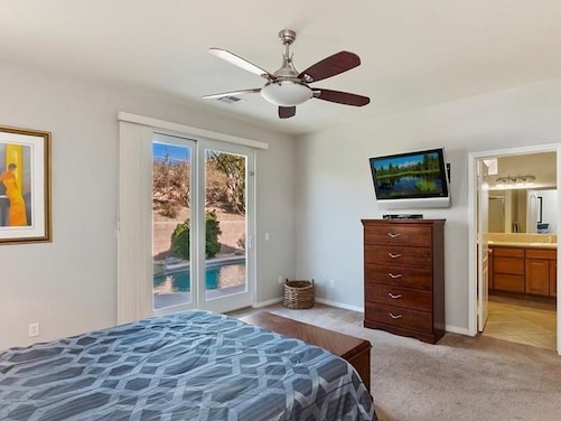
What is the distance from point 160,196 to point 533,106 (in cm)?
413

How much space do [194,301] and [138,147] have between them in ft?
6.43

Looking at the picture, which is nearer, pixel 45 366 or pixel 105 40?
pixel 45 366

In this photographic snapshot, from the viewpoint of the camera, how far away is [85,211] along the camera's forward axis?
3.46m

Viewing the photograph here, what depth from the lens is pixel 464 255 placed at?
12.2 feet

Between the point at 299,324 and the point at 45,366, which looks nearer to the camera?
the point at 45,366

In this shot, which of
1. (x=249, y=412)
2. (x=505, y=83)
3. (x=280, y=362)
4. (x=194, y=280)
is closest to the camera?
(x=249, y=412)

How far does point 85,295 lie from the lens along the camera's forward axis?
3.44 metres

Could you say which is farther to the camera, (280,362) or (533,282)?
(533,282)

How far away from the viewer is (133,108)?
12.4 ft

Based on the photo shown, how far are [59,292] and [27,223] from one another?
0.69 meters

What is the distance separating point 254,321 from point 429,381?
1.52 meters

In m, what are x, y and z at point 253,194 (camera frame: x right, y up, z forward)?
(-0.38, 0.24, 4.98)

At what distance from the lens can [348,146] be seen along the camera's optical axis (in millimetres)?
4873

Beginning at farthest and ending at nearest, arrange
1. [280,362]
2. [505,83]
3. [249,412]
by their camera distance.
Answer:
[505,83], [280,362], [249,412]

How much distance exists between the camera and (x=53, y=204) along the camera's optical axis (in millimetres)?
3272

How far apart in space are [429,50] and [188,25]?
72.7 inches

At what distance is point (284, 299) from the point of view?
510cm

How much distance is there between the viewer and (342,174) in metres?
4.96

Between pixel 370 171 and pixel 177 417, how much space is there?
396 centimetres

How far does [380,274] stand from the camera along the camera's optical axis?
12.8 ft

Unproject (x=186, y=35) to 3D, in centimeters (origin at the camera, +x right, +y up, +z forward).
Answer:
(-68, 129, 253)

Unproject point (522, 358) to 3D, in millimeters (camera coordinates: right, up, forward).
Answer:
(2282, -1398, 3013)
